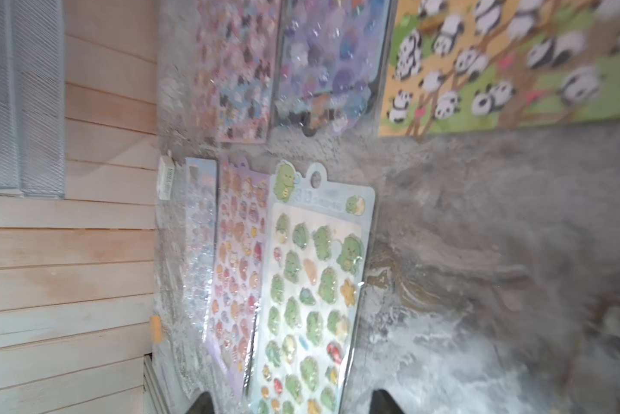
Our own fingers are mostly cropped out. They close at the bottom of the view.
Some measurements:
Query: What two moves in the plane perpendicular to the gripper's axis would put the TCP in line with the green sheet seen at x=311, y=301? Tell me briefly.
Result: Shift 0.8 cm right and 2.6 cm down.
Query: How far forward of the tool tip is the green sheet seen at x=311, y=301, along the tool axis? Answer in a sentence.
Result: The forward distance from the fingertips along the gripper's axis to the green sheet seen at x=311, y=301 is 8.8 cm.
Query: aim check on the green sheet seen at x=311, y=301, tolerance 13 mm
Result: no
